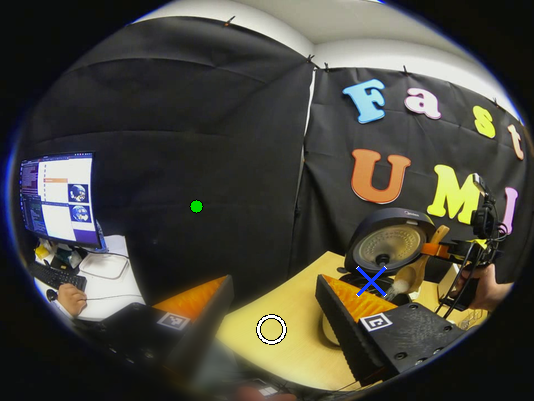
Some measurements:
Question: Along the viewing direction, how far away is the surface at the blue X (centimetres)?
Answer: 39

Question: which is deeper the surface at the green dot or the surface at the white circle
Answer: surface at the green dot

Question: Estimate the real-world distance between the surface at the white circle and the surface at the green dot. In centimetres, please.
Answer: 58

